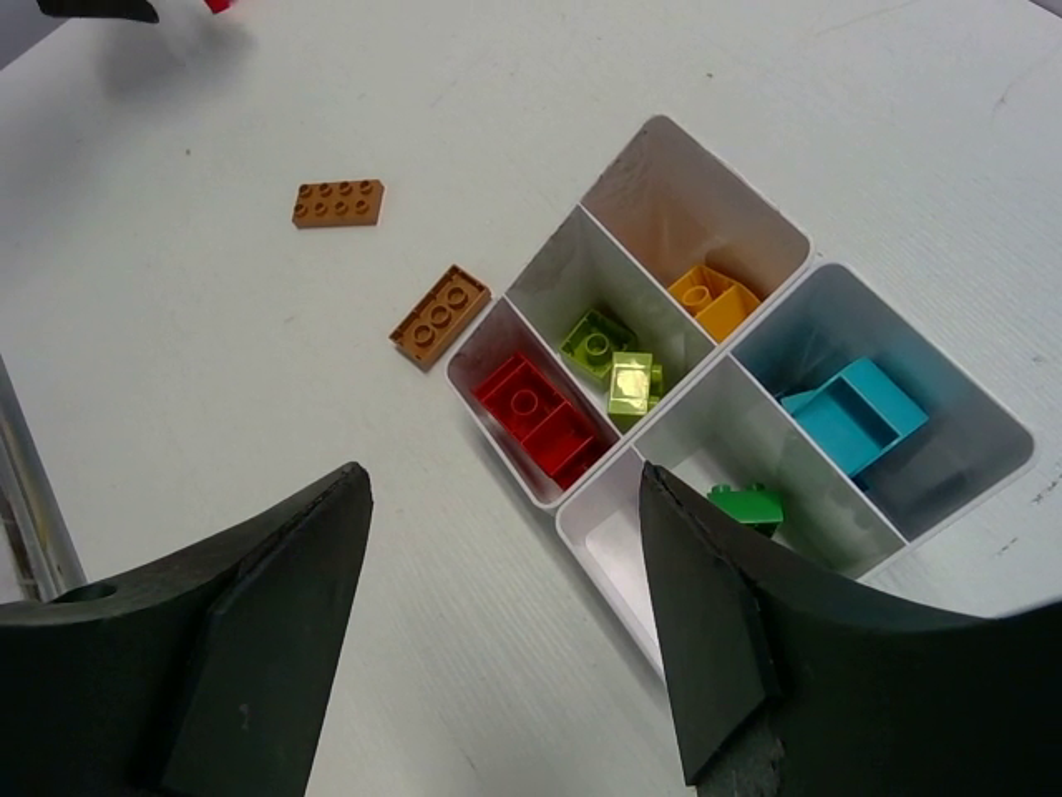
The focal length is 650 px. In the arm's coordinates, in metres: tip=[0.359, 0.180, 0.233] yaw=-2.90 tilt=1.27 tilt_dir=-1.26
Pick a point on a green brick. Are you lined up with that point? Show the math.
Green brick: at (747, 503)
Where the gripper would land if lowered straight down: (584, 567)
Offset right in the image ≈ 0.073 m
Offset up in the image ≈ 0.029 m
Image right, in the arm's axes = (cos(yaw), sin(yaw)) = (cos(-2.90), sin(-2.90)) = (-0.971, -0.239)
Image up, in the arm's axes = (-sin(yaw), cos(yaw)) = (0.239, -0.971)
Move = offset right × image right + offset up × image up = 0.073 × (-0.971, -0.239) + 0.029 × (0.239, -0.971) = (-0.064, -0.046) m
New position = tip + move = (0.359, 0.180) + (-0.064, -0.046) = (0.295, 0.134) m
Distance to move = √((-0.064)² + (-0.046)²) = 0.079 m
Lined up (within 0.02 m)? 0.079 ≥ 0.02, so no
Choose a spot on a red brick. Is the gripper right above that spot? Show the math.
Red brick: at (540, 415)
Where the gripper would land if lowered straight down: (584, 567)
Offset right in the image ≈ -0.022 m
Offset up in the image ≈ 0.074 m
Image right, in the arm's axes = (cos(yaw), sin(yaw)) = (cos(-2.90), sin(-2.90)) = (-0.971, -0.239)
Image up, in the arm's axes = (-sin(yaw), cos(yaw)) = (0.239, -0.971)
Move = offset right × image right + offset up × image up = -0.022 × (-0.971, -0.239) + 0.074 × (0.239, -0.971) = (0.039, -0.067) m
New position = tip + move = (0.359, 0.180) + (0.039, -0.067) = (0.398, 0.113) m
Distance to move = √(0.039² + (-0.067)²) = 0.078 m
Lined up (within 0.02 m)? 0.078 ≥ 0.02, so no
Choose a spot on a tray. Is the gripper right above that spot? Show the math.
Tray: at (706, 191)
Where the gripper would land if lowered straight down: (584, 567)
Offset right in the image ≈ 0.063 m
Offset up in the image ≈ 0.151 m
Image right, in the arm's axes = (cos(yaw), sin(yaw)) = (cos(-2.90), sin(-2.90)) = (-0.971, -0.239)
Image up, in the arm's axes = (-sin(yaw), cos(yaw)) = (0.239, -0.971)
Move = offset right × image right + offset up × image up = 0.063 × (-0.971, -0.239) + 0.151 × (0.239, -0.971) = (-0.025, -0.162) m
New position = tip + move = (0.359, 0.180) + (-0.025, -0.162) = (0.334, 0.018) m
Distance to move = √((-0.025)² + (-0.162)²) = 0.164 m
Lined up (within 0.02 m)? 0.164 ≥ 0.02, so no
